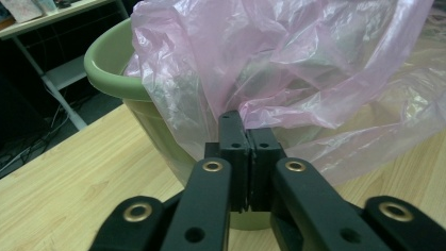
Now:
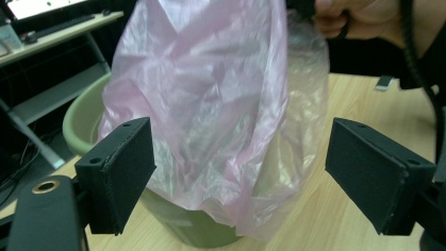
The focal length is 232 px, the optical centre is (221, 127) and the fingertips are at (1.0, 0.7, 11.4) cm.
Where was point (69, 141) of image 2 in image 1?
[93, 76]
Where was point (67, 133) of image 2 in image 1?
[91, 66]
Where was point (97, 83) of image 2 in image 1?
[124, 22]
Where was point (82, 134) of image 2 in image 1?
[110, 68]
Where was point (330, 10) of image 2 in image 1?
out of view
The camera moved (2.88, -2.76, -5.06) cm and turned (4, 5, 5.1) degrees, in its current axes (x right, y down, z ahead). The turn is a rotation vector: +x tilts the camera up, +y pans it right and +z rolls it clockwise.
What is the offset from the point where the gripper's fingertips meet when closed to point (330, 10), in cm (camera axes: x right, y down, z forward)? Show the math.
In image 1: out of view, so can't triangulate
Depth ≈ 25.6 cm
Right of the camera ≈ 12.2 cm
Down from the camera ≈ -13.2 cm
Offset = (right, down, depth) − fingertips = (12.2, -13.2, 25.6) − (1.0, 0.7, 11.4) = (11.2, -13.9, 14.2) cm
If I closed now, would that point be between the fingertips? no
